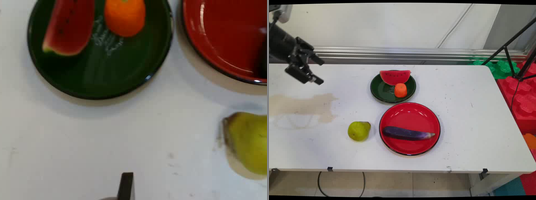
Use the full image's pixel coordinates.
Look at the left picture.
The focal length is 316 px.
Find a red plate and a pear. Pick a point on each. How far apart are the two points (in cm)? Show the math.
Red plate: at (218, 42), depth: about 48.3 cm
Pear: at (260, 141), depth: about 38.5 cm
Offset in the image plane: about 14.9 cm
Depth offset = 48.3 - 38.5 = 9.8 cm
Total distance = sqrt(offset in the image plane^2 + depth offset^2) = sqrt(14.9^2 + 9.8^2) = 17.8 cm
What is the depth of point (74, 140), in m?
0.474
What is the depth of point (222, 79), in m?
0.477
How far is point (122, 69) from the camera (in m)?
0.490
